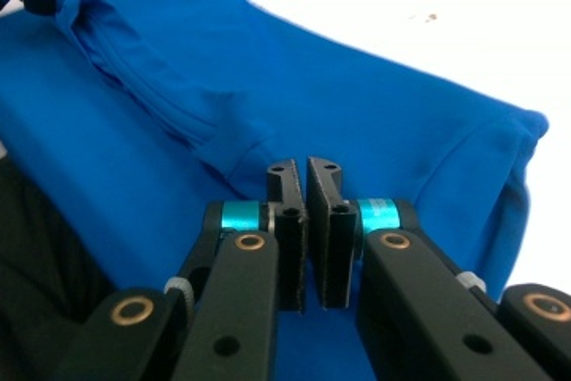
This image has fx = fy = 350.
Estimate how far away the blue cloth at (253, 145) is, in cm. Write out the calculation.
Actual size ≈ 26.4 cm
Edges: (1, 139), (531, 152)
Size in the image = √((531 − 1)² + (152 − 139)²) = 530 px
Depth = focal length × actual size / size in the image = 350 × 26.4 / 530 = 17.4 cm
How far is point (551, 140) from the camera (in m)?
0.165
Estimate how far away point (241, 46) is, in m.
0.210
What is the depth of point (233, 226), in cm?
8.7
